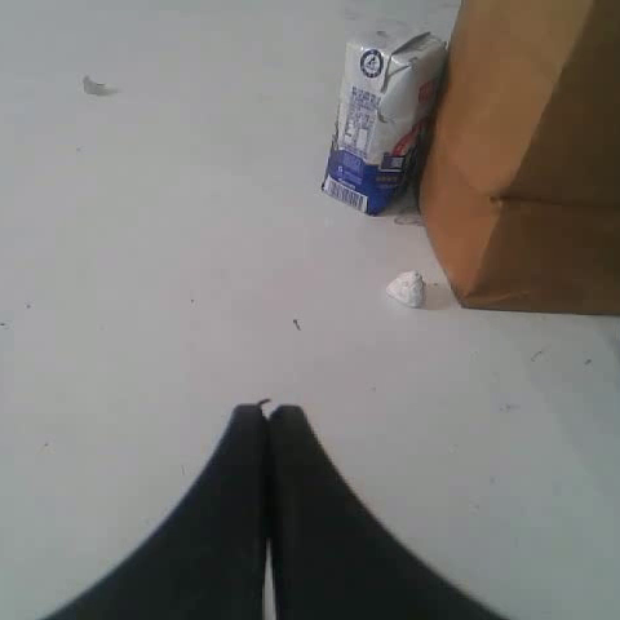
How wide do my fingers need to spread to hold the blue-and-white carton? Roughly is fine. Tell me briefly.
I'd put it at 0.05 m.
Camera distance of the blue-and-white carton? Roughly is fine. Tell me briefly.
0.36 m or so.
Between the bag located at [559, 155] and the bare table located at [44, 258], how far is it? Roughly is fine. Tell me briefly.
Best guess: 0.26 m.
What is the true length of the blue-and-white carton, not its size in pixels? Roughly is fine. Tell me briefly.
It's about 0.11 m long.
